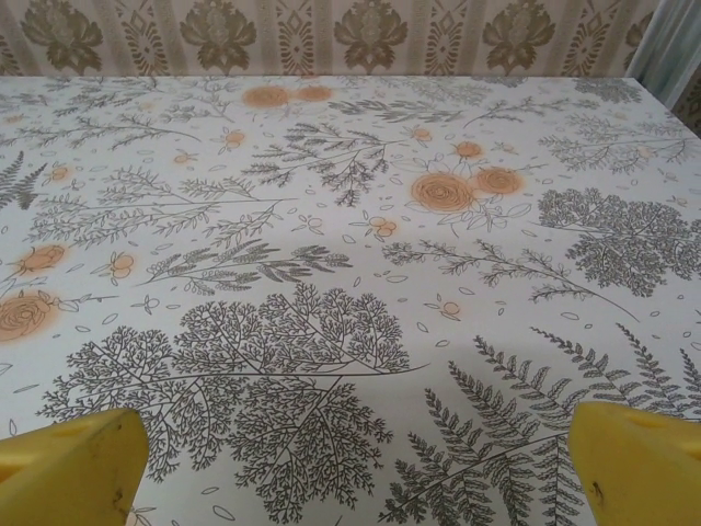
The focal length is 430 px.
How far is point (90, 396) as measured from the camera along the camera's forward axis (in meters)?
0.179

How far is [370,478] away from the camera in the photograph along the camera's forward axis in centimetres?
16.0

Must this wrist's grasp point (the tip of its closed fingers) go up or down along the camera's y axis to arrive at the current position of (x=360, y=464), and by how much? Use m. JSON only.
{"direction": "down", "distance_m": 0.042}

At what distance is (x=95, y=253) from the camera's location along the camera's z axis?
23.5cm

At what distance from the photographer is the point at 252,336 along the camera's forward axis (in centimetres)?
20.1

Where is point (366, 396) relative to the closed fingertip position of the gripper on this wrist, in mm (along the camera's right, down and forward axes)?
(4, 21, 89)

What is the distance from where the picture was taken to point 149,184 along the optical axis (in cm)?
27.8

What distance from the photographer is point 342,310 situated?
212 millimetres

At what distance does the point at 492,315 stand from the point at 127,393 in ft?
0.560

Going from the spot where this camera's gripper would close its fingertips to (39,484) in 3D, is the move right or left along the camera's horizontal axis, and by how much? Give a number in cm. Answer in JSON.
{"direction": "left", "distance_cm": 4.8}

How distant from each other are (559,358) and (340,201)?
15.2 centimetres

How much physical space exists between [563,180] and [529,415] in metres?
0.178

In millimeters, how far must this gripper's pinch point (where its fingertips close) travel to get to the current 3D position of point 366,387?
94

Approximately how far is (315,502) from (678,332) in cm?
18.8

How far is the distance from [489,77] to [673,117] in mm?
155

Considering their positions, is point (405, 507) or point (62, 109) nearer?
point (405, 507)

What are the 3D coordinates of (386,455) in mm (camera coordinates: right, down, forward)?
(13, 75, 166)

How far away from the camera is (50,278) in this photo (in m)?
0.222

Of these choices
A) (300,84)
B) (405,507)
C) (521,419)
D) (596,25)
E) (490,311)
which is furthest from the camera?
(596,25)

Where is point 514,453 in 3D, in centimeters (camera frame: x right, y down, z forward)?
(6.3, 7.5, 16.7)

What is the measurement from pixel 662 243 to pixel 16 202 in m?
0.392

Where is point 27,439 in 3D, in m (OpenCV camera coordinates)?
(-0.058, 0.032, 0.075)

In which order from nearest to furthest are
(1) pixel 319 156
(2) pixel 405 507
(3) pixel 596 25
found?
(2) pixel 405 507, (1) pixel 319 156, (3) pixel 596 25

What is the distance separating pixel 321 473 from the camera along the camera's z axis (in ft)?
0.527

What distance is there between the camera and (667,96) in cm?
42.2

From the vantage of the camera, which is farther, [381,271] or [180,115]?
[180,115]

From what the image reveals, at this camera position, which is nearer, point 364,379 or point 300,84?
point 364,379
